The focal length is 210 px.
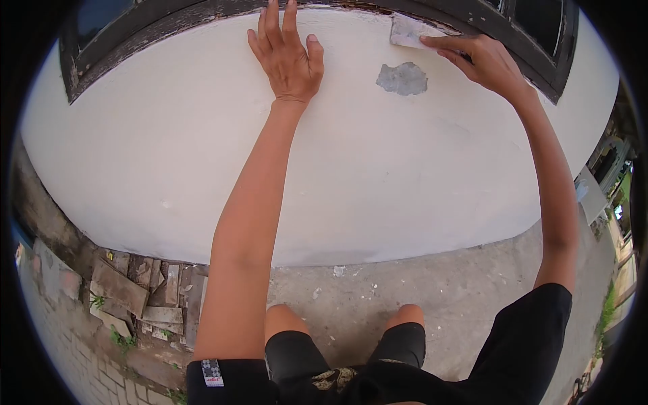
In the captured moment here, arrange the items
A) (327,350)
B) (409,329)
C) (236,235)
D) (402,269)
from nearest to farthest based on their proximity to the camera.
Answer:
(236,235) < (409,329) < (327,350) < (402,269)

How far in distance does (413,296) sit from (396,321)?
257 millimetres

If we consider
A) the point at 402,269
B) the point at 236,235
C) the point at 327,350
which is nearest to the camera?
the point at 236,235

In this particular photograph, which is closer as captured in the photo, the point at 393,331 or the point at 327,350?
the point at 393,331

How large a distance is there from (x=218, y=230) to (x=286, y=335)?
0.50 m

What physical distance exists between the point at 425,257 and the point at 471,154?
65.3cm

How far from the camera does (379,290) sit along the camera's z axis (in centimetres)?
83.1

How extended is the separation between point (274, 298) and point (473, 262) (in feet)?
3.32

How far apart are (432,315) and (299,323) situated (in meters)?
0.59

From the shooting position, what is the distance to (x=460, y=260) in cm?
91.0

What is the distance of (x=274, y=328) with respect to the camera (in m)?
0.55

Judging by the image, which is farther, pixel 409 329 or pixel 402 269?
pixel 402 269

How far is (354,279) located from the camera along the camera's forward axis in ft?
2.81

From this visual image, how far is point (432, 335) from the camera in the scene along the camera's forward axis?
0.70 meters

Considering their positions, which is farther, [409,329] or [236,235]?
[409,329]

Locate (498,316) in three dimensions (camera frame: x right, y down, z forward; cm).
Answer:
(24.9, 16.7, 19.3)

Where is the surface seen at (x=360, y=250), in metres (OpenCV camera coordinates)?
(0.111, 0.171, 0.743)

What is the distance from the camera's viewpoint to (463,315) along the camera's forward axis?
2.387 ft

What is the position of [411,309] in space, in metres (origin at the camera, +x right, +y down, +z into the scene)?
(0.290, 0.378, 0.630)

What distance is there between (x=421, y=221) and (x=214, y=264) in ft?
2.08

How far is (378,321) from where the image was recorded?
73.9 cm

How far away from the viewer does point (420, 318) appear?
0.59 m

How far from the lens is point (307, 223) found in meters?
0.59
